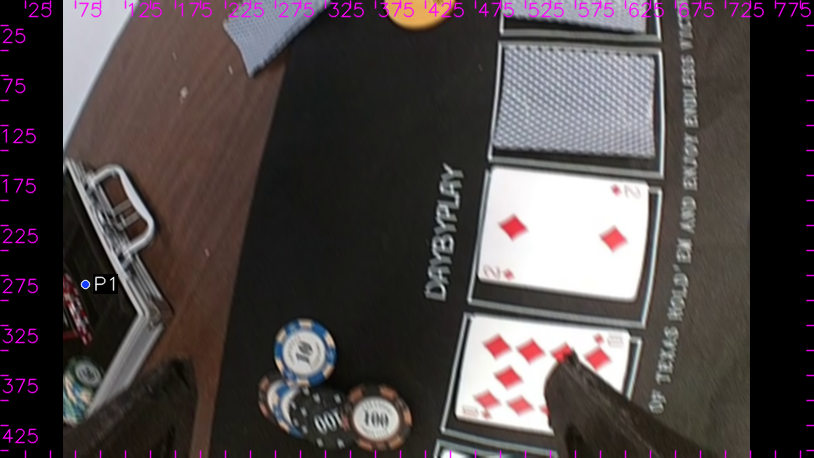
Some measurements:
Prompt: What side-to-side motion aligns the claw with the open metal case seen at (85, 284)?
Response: Left: 284 millimeters

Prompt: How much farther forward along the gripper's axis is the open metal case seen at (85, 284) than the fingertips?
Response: 207 millimeters

